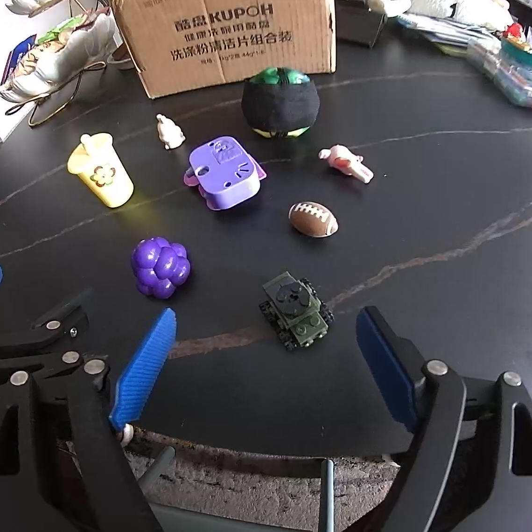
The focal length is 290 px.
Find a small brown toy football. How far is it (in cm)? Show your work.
Position in the image: (310, 219)
Opposite edges: (289, 219), (335, 219)
Span in the image = 335 − 289 = 46 px
Actual span ≈ 2.9 cm
Depth = focal length × actual span / span in the image = 290 × 2.9 / 46 = 18.3 cm
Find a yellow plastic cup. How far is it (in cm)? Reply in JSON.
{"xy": [95, 162], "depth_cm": 18.1}
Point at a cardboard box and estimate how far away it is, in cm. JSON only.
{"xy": [214, 23], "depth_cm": 24.0}
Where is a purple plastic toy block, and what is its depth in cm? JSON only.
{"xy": [225, 172], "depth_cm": 18.7}
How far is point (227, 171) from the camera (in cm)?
18.7
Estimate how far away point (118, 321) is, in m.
0.167
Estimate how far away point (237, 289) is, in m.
0.169
